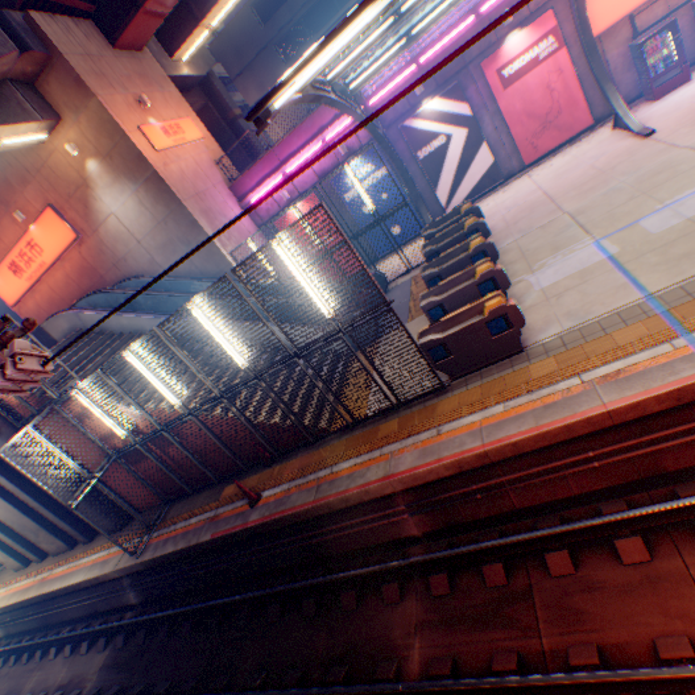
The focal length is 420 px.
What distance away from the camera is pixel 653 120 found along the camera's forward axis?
15114mm

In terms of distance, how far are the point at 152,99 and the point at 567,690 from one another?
23.4 m

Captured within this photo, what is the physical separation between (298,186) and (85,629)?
19.4m

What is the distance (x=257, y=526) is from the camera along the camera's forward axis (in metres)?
9.97

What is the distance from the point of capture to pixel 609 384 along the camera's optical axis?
7.22 meters

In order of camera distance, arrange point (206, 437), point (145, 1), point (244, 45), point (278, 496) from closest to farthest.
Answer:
point (278, 496), point (206, 437), point (145, 1), point (244, 45)

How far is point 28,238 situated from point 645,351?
23438 mm

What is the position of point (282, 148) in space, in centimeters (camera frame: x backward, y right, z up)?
(-1984, -302, 900)

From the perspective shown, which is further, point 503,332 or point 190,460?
point 190,460

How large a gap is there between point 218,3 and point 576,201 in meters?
19.6

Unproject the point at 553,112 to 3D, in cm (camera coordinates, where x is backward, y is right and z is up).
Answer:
(-1770, 797, 908)

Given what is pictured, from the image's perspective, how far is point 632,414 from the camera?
681 centimetres

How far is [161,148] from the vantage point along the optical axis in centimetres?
1764

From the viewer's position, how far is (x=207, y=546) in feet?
35.5

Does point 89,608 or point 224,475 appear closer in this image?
point 224,475

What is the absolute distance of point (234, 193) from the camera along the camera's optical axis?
21.2 meters

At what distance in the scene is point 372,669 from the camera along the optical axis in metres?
6.77

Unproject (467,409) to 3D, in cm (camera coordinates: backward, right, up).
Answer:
(-876, 244, -131)

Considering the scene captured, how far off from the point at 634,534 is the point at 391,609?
4.16 metres

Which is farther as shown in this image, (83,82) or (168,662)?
(83,82)

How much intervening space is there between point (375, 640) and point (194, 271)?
16277 millimetres

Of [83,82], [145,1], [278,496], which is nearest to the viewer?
[278,496]

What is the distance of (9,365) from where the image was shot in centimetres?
463
